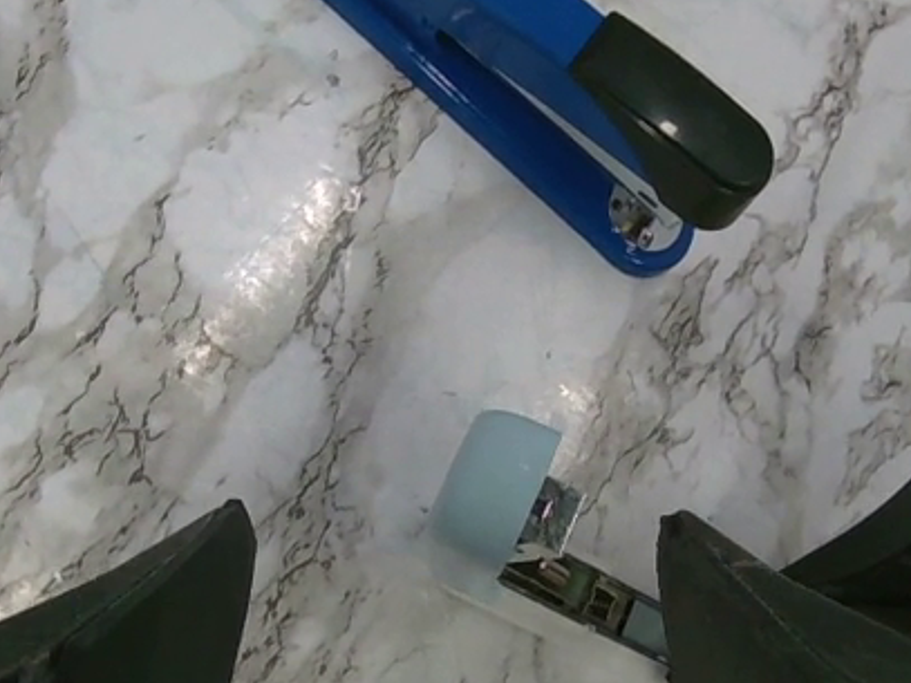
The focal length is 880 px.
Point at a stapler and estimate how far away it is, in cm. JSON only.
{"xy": [580, 101], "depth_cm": 24.4}
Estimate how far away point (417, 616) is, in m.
0.260
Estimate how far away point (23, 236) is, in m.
0.230
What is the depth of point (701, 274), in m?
0.307
